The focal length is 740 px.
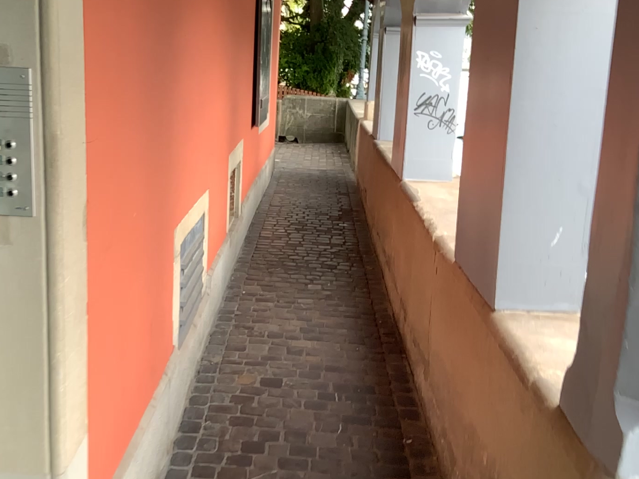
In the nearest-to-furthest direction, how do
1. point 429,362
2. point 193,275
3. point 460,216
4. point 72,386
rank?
point 72,386 → point 460,216 → point 429,362 → point 193,275

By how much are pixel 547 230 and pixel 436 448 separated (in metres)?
1.03

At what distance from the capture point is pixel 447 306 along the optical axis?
2737mm

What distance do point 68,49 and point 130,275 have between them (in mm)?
745

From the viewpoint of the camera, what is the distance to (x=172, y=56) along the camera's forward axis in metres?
2.44

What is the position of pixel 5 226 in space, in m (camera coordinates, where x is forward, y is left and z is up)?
(1.40, 0.60, 0.02)

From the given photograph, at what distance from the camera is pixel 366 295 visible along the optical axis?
448 cm

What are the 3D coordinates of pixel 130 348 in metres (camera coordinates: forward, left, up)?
(2.01, 0.52, -0.30)

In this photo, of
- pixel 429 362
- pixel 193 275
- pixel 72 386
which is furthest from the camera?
pixel 193 275

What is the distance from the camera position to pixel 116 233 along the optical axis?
1813 millimetres

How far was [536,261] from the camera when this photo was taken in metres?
2.11

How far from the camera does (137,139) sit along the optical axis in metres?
1.99

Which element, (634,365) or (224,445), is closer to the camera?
(634,365)

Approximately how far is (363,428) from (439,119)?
1971 millimetres

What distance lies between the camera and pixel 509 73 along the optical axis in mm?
2060

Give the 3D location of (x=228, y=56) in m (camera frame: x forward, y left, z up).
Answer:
(4.13, 0.51, 1.03)

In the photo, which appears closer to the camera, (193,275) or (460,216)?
(460,216)

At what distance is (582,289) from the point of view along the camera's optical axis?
2.09 m

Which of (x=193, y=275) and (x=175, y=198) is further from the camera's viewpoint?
(x=193, y=275)

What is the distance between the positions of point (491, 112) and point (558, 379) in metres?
0.85

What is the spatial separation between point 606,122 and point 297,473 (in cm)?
169

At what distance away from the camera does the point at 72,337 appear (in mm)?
1515

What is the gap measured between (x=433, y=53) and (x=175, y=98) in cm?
209
